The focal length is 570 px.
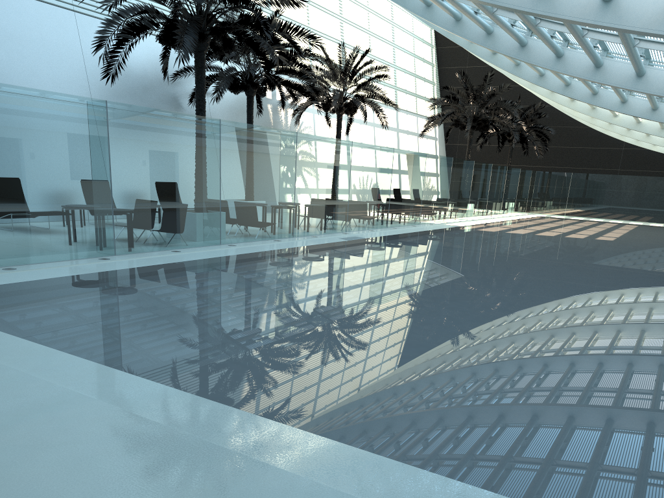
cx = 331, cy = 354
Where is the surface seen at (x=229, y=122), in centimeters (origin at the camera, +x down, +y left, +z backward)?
(-502, 222, -1223)

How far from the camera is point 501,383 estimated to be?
5071mm

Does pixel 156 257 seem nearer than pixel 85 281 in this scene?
No

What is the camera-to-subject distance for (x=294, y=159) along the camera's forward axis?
1447 centimetres

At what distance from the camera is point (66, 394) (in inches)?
164

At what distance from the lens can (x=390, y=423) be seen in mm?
4112

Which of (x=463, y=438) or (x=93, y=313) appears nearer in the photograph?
(x=463, y=438)

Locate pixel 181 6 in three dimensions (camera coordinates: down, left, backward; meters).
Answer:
(-7.42, 3.20, -12.06)

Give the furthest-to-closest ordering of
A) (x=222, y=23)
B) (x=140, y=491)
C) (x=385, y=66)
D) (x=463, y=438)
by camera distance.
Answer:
1. (x=385, y=66)
2. (x=222, y=23)
3. (x=463, y=438)
4. (x=140, y=491)

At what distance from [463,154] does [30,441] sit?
4063cm

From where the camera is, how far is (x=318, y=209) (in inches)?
624

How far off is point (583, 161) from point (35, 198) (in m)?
35.4

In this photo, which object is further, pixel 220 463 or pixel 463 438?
pixel 463 438

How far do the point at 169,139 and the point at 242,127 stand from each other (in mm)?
2187

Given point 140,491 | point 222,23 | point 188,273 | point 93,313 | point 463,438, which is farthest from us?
point 222,23

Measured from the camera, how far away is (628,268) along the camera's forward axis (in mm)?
13382

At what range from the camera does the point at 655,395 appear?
5.01 meters

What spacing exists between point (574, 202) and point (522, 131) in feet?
19.4

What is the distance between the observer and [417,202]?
21.5 meters

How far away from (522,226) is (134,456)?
24728 mm

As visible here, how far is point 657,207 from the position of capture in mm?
33287

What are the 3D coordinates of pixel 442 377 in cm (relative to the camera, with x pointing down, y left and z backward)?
(21, -101, -515)

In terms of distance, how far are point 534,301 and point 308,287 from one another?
3517mm
